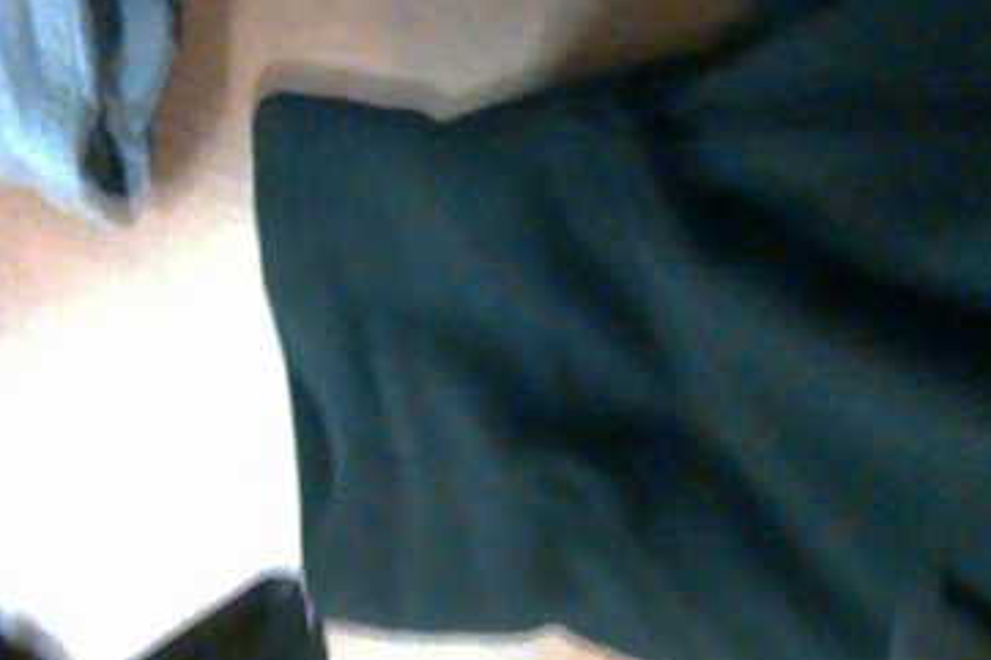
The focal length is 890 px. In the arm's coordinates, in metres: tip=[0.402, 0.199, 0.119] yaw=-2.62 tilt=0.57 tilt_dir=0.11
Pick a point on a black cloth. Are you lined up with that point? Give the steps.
Black cloth: pixel (967, 286)
Going straight down, the gripper lands at: (849, 385)
Gap right in the picture ~ 0.018 m
Gap up in the picture ~ 0.021 m
Picture right, in the arm's axes = (cos(yaw), sin(yaw)) = (cos(-2.62), sin(-2.62)) = (-0.867, -0.498)
Picture up, in the arm's axes = (-sin(yaw), cos(yaw)) = (0.498, -0.867)
Move = gap right * picture right + gap up * picture up = 0.018 * (-0.867, -0.498) + 0.021 * (0.498, -0.867) = (-0.005, -0.027) m
Target = tip + move = (0.402, 0.199) + (-0.005, -0.027) = (0.397, 0.172) m
Length of the move = sqrt((-0.005)**2 + (-0.027)**2) = 0.027 m
Lined up (within 0.02 m)? 0.027 >= 0.02, so no
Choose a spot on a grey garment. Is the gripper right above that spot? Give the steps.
Grey garment: pixel (23, 94)
Going straight down, the gripper lands at: (849, 385)
Gap right in the picture ~ -0.274 m
Gap up in the picture ~ 0.056 m
Picture right, in the arm's axes = (cos(yaw), sin(yaw)) = (cos(-2.62), sin(-2.62)) = (-0.867, -0.498)
Picture up, in the arm's axes = (-sin(yaw), cos(yaw)) = (0.498, -0.867)
Move = gap right * picture right + gap up * picture up = -0.274 * (-0.867, -0.498) + 0.056 * (0.498, -0.867) = (0.265, 0.088) m
Target = tip + move = (0.402, 0.199) + (0.265, 0.088) = (0.667, 0.287) m
Length of the move = sqrt(0.265**2 + 0.088**2) = 0.279 m
Lined up (within 0.02 m)? 0.279 >= 0.02, so no
